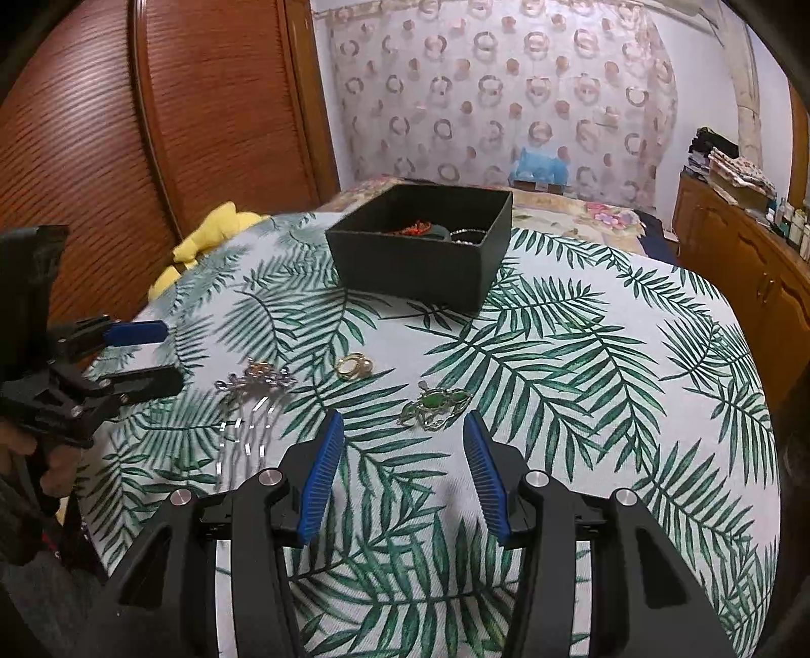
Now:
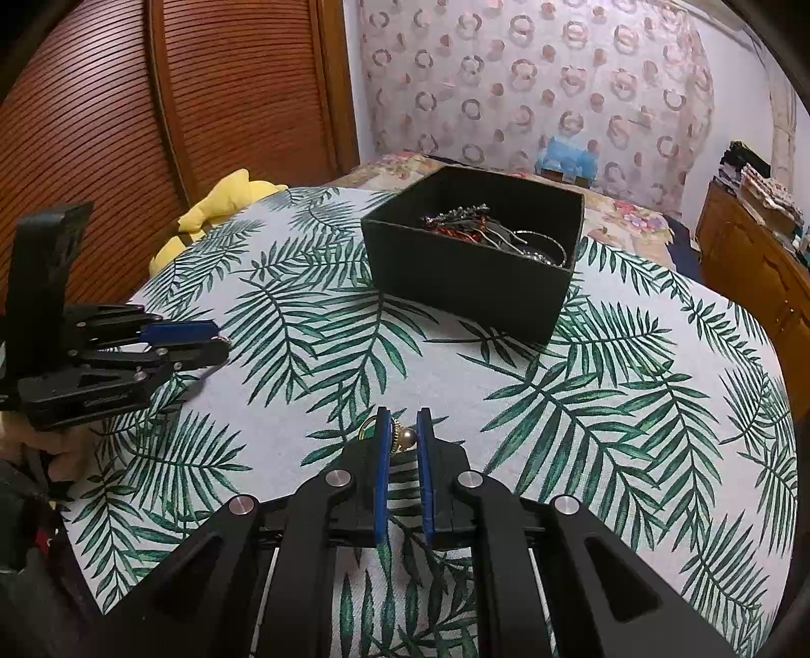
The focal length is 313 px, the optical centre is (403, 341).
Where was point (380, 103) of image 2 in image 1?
[356, 130]
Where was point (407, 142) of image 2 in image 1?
[385, 167]
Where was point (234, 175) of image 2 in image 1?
[222, 208]
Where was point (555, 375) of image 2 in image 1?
[485, 333]
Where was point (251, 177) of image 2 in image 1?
[238, 210]
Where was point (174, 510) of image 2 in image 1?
[180, 464]
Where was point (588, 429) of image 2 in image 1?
[514, 370]
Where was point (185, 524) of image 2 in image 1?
[189, 473]
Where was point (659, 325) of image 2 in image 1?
[592, 290]
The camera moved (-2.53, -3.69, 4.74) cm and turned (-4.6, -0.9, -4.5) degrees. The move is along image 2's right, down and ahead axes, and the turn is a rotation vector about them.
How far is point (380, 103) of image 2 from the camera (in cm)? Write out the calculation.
Same point in image 1: (356, 130)
Lens distortion: too large to triangulate
Depth by eye ≈ 175.4 cm
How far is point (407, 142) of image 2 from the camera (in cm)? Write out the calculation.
Same point in image 1: (385, 167)
Lens distortion: too large to triangulate
Depth by eye ≈ 192.5 cm
